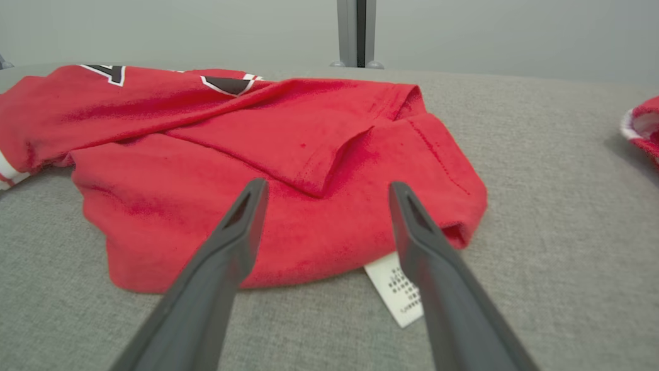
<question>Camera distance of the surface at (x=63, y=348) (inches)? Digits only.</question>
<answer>5.3</answer>
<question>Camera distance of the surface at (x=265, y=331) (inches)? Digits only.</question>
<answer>5.2</answer>
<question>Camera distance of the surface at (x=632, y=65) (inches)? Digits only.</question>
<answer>19.9</answer>
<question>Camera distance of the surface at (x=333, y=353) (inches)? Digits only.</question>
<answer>4.9</answer>
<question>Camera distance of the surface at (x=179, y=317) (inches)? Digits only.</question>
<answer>2.4</answer>
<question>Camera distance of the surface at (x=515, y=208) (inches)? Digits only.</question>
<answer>6.7</answer>
